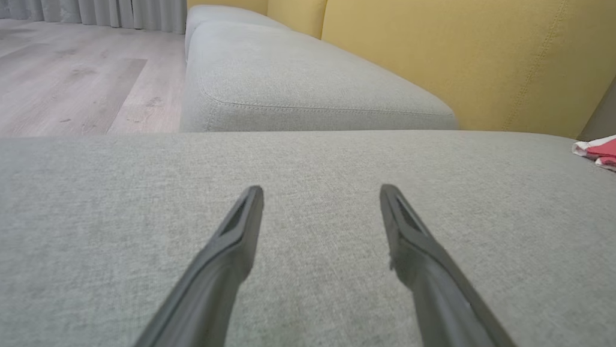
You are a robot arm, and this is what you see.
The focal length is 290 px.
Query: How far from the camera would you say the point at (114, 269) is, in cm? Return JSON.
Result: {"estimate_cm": 11.4}
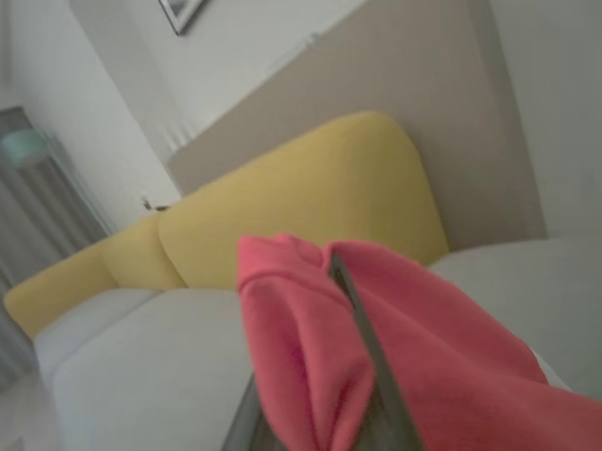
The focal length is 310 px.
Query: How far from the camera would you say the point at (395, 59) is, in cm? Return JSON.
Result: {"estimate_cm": 72.6}
